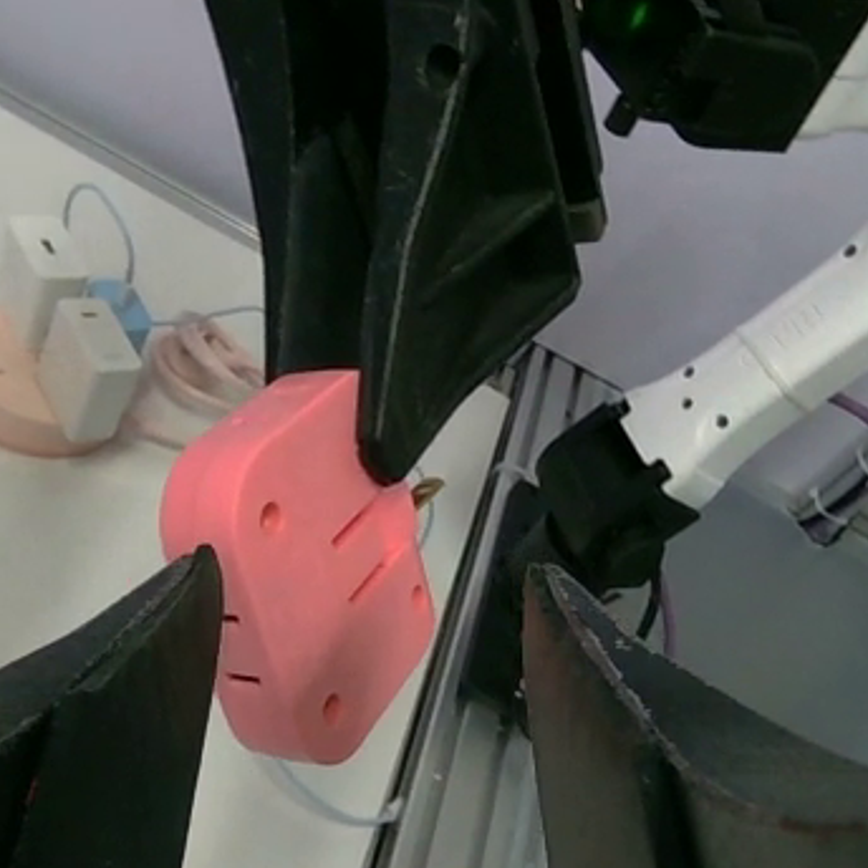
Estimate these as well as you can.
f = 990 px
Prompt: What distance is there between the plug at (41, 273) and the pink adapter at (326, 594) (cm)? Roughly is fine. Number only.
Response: 42

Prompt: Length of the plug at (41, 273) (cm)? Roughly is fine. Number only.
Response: 8

